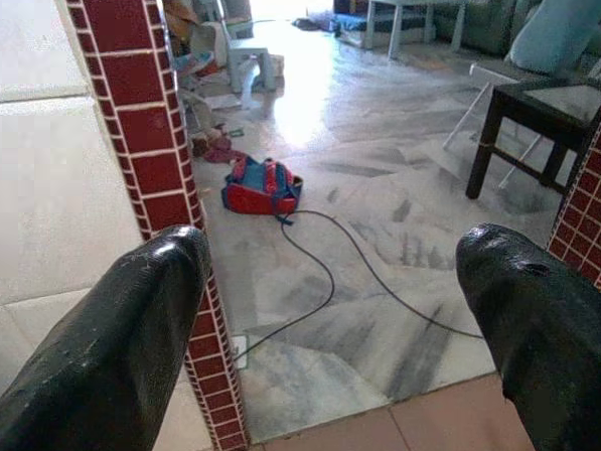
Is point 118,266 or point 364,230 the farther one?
point 364,230

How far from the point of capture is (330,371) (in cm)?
96.0

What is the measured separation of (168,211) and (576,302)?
45.1cm

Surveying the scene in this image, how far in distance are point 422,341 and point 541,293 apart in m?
1.01

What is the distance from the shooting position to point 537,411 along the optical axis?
7.0 cm

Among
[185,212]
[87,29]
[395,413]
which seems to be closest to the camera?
[87,29]

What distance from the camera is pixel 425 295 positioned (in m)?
1.13

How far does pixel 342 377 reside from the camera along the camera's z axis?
948 millimetres

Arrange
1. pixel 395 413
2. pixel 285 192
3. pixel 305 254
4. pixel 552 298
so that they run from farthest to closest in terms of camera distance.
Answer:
pixel 285 192 → pixel 305 254 → pixel 395 413 → pixel 552 298

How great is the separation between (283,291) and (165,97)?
0.82 m

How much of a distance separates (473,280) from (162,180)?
40.7cm

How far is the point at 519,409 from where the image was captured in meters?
0.07

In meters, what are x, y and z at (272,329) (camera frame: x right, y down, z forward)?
(-0.072, 0.266, 1.056)

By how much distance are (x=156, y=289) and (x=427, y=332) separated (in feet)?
3.45

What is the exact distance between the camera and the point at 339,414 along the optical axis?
884mm

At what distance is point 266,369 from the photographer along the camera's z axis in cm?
96.8

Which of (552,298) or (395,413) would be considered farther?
(395,413)

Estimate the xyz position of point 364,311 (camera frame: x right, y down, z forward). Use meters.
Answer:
(0.171, 0.228, 1.090)

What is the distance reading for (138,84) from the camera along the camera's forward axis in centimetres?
38.7

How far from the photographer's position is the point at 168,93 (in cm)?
40.2

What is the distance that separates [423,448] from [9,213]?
2.701 ft

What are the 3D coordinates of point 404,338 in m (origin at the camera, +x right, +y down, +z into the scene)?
(0.259, 0.282, 1.020)

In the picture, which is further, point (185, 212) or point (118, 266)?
point (185, 212)
